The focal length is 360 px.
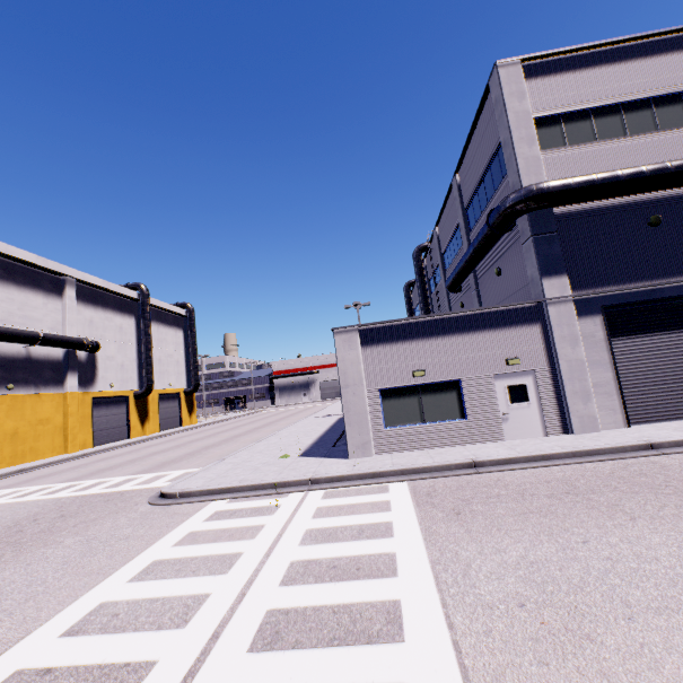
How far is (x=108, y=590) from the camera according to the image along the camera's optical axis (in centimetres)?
629

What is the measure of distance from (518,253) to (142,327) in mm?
37811

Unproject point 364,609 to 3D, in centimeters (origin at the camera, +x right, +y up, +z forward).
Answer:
(31, -357, 490)

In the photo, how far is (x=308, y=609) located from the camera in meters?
5.06

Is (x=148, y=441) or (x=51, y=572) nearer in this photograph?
(x=51, y=572)

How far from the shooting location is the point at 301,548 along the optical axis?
702cm

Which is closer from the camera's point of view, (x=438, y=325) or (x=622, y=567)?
(x=622, y=567)

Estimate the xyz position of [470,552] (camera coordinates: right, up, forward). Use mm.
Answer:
(2131, -3485, 6038)

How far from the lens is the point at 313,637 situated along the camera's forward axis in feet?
14.7

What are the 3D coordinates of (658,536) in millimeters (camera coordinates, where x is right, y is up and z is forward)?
(5033, -3093, 5781)

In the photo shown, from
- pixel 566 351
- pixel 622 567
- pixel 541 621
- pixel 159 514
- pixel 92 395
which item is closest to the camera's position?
pixel 541 621

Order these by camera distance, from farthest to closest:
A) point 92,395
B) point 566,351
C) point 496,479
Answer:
point 92,395 → point 566,351 → point 496,479

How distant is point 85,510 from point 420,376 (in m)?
12.2

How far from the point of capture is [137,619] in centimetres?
534

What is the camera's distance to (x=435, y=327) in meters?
13.9

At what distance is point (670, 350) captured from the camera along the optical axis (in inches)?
521

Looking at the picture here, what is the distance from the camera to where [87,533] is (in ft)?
31.3

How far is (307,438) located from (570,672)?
17.7 m

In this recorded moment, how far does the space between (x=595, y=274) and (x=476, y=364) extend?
5.57 metres

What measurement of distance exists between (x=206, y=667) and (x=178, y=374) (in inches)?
1898

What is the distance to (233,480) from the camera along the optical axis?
12.4 meters

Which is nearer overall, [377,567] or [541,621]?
[541,621]

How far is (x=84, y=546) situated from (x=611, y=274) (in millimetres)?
18353
